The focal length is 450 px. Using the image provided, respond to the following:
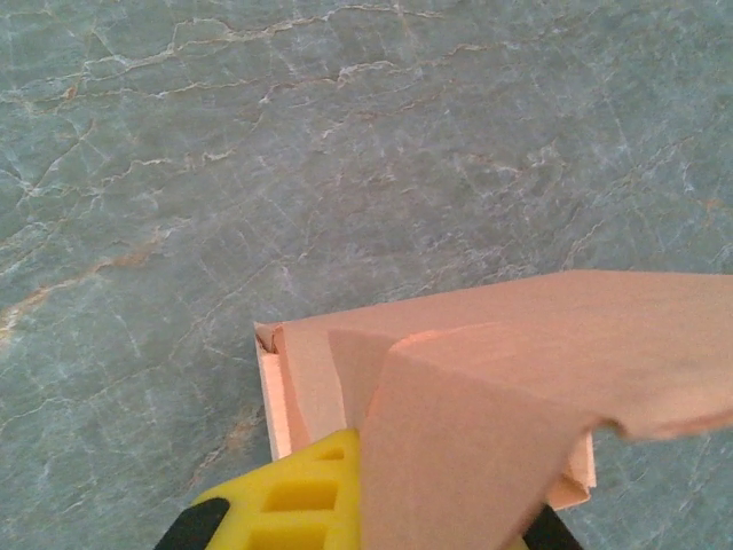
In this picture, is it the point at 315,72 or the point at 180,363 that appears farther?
the point at 315,72

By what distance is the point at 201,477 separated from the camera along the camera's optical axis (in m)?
0.208

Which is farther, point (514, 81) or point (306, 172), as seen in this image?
point (514, 81)

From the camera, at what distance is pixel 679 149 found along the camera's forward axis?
1.098ft

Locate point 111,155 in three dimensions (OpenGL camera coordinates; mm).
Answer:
(-124, 60, -223)

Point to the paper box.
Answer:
[515,332]

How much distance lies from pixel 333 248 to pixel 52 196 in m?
0.138

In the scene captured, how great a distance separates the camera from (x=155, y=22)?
241mm

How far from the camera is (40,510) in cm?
19.0

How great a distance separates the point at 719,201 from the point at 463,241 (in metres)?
0.223

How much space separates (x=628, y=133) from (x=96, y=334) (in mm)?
361

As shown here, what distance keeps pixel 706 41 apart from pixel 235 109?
1.258 feet

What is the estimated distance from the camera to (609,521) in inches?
10.33

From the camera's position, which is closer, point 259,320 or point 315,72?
point 259,320

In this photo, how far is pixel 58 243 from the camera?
20.9 centimetres

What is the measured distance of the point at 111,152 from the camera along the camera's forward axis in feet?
0.732

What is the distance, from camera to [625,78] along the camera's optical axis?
0.332 metres

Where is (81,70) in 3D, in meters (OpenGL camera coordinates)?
(-0.141, 0.104, -0.226)
